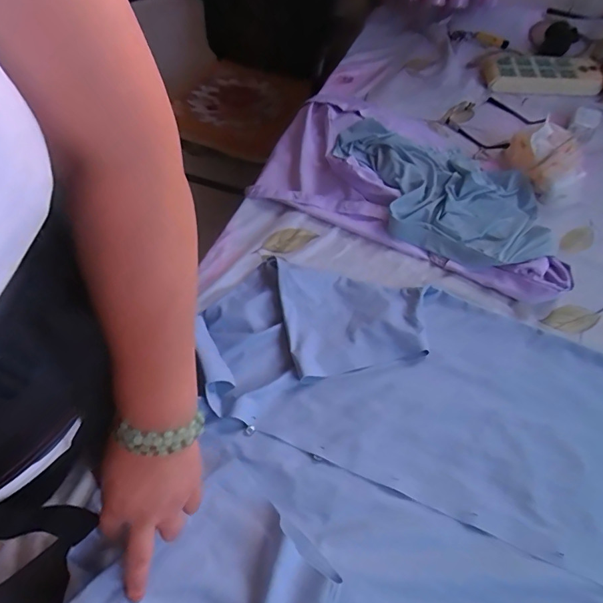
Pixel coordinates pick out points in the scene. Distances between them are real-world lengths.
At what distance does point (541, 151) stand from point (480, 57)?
385 mm

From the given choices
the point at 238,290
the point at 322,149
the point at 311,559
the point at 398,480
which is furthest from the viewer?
the point at 322,149

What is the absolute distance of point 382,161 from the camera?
0.715 metres

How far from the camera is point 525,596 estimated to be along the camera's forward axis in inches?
15.43

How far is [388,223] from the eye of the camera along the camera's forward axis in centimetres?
64.6

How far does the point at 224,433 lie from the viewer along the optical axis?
0.475 m

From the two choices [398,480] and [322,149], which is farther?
[322,149]

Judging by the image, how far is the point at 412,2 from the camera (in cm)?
103.2

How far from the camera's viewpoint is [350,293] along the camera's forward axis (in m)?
0.578

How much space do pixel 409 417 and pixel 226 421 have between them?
216mm

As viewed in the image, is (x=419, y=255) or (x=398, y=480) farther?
(x=419, y=255)

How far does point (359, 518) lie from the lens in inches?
16.67

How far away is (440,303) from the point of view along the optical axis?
0.579 metres

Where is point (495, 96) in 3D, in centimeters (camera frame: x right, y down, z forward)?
(40.9, -43.3, 88.5)

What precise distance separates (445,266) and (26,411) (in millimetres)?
537

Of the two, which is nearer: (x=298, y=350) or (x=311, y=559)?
(x=311, y=559)

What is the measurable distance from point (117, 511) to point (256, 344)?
247mm

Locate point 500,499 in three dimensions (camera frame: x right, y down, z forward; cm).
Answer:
(21.2, 21.1, 43.5)

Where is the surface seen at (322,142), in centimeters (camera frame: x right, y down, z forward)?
(3.7, -28.7, 75.6)

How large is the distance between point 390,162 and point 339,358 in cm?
37.5

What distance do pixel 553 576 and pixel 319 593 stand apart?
0.232 meters

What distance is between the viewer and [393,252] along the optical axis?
629 mm

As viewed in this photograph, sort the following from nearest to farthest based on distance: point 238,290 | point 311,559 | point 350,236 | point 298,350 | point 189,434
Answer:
point 189,434 < point 311,559 < point 298,350 < point 238,290 < point 350,236
